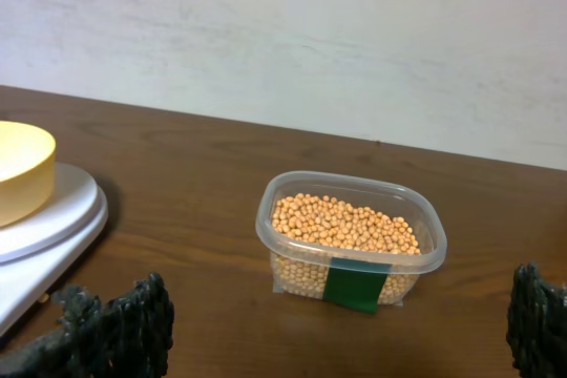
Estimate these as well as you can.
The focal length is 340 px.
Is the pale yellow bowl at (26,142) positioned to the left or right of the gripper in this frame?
left

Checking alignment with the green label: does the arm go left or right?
right

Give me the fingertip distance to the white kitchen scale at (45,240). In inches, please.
11.0

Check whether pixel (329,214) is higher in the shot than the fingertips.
yes

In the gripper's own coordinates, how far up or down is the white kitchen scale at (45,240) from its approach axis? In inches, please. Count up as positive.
-3.0

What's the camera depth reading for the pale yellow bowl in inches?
11.6

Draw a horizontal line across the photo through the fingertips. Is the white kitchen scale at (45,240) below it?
no

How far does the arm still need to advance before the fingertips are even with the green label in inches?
5.7

